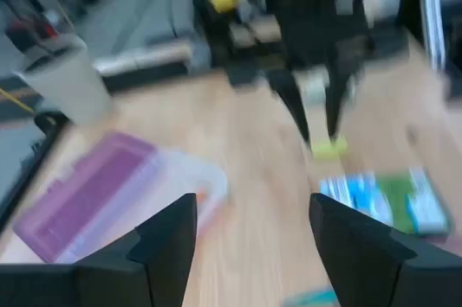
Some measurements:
Does the TCP fall short of the yellow eraser at (326,150) after 19 centimetres along its heading? Answer yes or no. yes
I need to line up with the yellow eraser at (326,150). How far sideways? No need to be exact. Reply in plain English. The side offset from the fingertips to the yellow eraser at (326,150) works out to 13 centimetres right.
